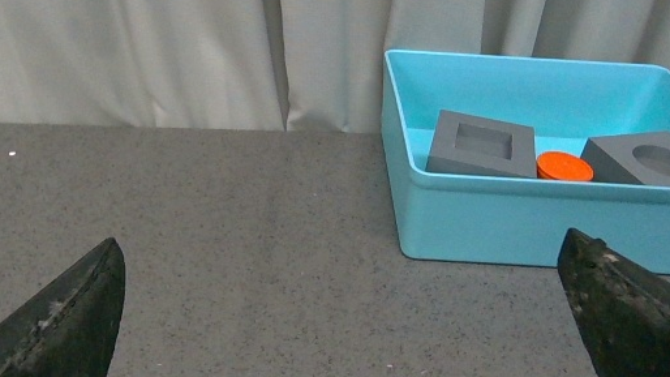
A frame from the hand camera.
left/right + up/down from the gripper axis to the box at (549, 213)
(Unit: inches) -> You'd move 8.0 inches to the right and 7.2 inches down.
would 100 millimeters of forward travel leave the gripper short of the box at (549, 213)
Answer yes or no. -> yes
